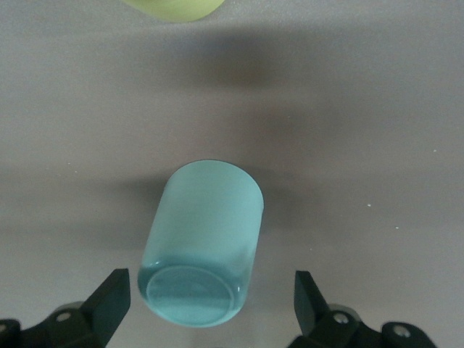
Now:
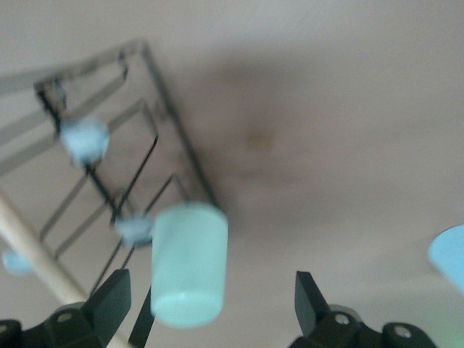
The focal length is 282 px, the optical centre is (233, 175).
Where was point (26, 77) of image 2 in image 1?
out of view
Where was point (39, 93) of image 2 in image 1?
out of view
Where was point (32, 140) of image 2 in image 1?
out of view
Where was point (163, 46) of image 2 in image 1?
out of view
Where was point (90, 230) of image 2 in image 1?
out of view
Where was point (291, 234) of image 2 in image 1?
hidden
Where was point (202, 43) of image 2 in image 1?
out of view
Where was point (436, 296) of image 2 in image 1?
out of view
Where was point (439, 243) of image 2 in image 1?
out of view
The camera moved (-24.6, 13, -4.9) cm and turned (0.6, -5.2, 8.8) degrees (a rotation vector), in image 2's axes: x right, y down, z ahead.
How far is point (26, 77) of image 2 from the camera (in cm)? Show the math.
Same point in image 1: out of view, so can't triangulate
Depth ≈ 29.5 cm
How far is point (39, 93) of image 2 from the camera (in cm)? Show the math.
Same point in image 1: out of view, so can't triangulate
Depth ≈ 30.0 cm
